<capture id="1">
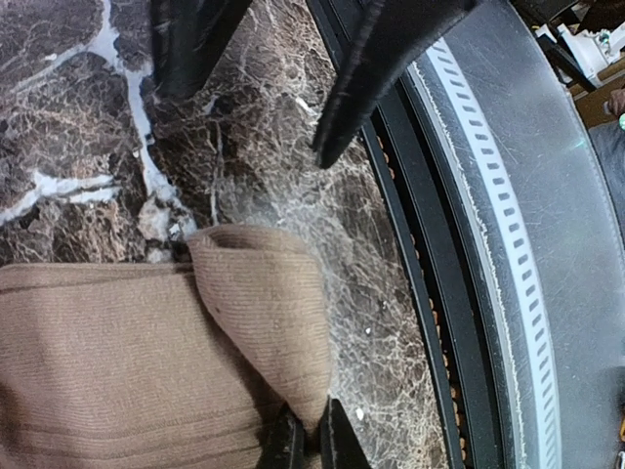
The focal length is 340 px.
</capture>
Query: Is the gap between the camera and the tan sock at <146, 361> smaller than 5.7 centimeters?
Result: no
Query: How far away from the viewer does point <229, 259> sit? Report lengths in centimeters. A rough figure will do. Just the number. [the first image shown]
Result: 9
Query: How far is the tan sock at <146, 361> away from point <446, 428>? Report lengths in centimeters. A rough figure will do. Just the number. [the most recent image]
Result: 14
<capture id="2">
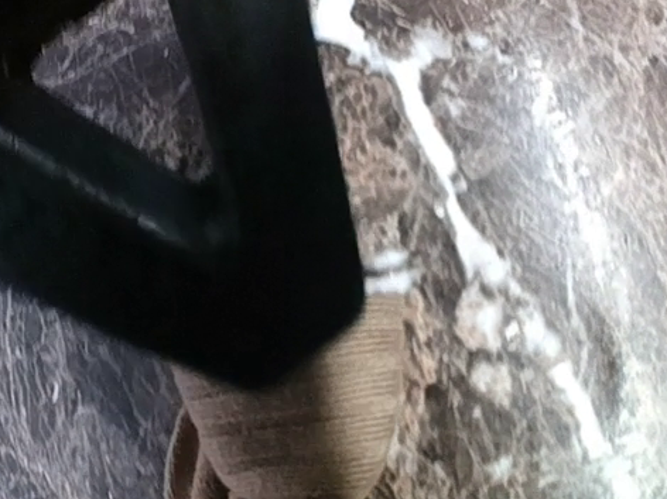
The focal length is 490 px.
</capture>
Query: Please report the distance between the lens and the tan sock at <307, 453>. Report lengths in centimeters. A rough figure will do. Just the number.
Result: 7
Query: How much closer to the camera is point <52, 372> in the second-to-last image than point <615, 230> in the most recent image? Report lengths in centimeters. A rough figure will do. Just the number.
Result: 3
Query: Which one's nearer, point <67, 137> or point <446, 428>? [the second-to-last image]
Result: point <67, 137>
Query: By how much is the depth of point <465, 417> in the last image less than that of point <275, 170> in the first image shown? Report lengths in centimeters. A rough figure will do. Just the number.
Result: 3
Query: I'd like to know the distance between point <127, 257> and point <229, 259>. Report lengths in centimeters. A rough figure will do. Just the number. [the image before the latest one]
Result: 4
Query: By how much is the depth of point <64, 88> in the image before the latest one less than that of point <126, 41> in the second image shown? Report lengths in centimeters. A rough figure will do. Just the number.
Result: 4
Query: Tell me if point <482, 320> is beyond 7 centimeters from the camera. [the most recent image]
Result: yes
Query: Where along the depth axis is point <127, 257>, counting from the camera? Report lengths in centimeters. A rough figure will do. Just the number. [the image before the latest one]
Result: 10
